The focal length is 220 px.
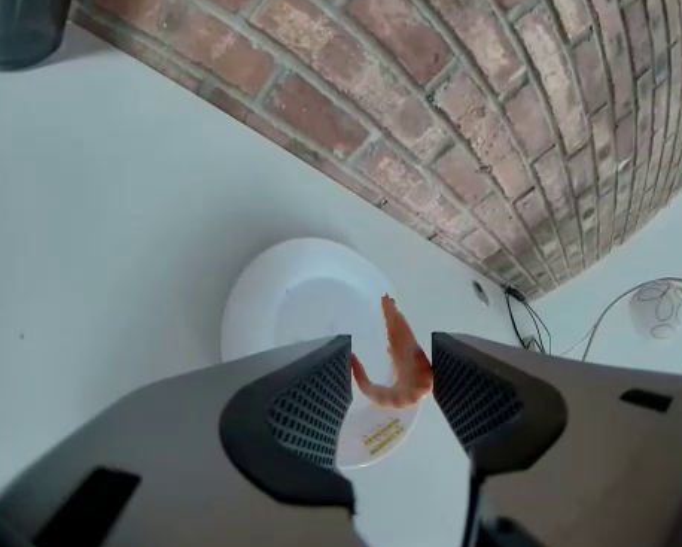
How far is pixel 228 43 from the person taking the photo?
0.131 m

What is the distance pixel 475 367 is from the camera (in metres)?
0.066

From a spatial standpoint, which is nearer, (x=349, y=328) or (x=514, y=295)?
(x=349, y=328)

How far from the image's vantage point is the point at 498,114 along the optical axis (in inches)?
6.64

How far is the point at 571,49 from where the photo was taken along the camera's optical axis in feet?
0.273

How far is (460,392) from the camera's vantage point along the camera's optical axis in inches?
3.06

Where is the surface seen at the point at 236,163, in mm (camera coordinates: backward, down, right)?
(-174, -89, -93)

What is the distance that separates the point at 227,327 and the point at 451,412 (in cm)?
11.0

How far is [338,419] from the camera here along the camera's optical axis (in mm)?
102

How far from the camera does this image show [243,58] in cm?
14.3

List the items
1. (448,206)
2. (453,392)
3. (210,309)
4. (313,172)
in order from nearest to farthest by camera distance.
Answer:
(453,392) < (210,309) < (313,172) < (448,206)

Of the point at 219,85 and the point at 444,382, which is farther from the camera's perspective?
the point at 219,85

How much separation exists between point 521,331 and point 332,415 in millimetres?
575

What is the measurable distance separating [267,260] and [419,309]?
0.175 m

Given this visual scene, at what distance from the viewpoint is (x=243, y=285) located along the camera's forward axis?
125 millimetres

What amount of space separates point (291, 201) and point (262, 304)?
0.102m

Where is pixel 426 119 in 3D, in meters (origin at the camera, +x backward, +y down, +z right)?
(-0.186, -0.159, 0.084)

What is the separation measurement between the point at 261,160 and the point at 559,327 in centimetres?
97.0

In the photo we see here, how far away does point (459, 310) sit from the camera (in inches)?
11.98

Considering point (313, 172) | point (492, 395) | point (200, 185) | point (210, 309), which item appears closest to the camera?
point (492, 395)

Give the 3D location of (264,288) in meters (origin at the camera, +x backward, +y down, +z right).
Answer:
(-0.137, 0.009, -0.046)

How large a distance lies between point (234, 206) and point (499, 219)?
381 millimetres
